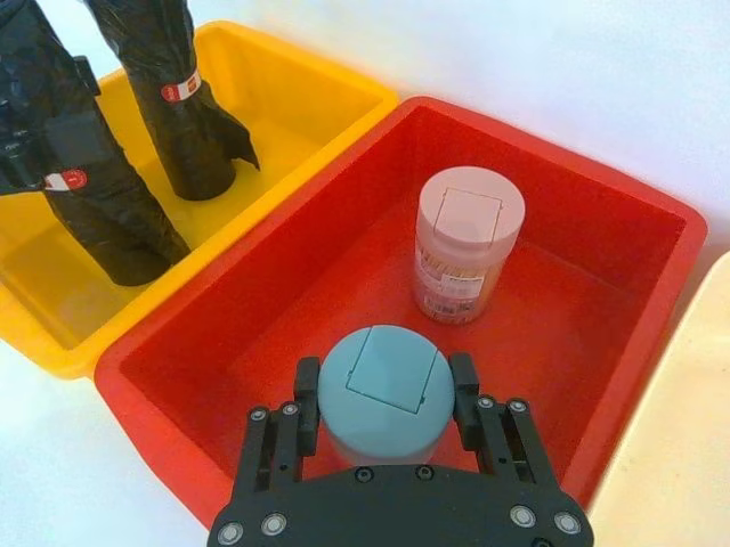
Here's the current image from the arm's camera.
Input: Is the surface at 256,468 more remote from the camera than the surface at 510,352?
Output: No.
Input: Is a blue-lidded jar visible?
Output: Yes.
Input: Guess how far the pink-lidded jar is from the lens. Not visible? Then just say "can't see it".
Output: Approx. 7.8 inches.
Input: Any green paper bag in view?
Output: No.
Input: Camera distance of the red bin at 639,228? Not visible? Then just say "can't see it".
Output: Approx. 9.3 inches.
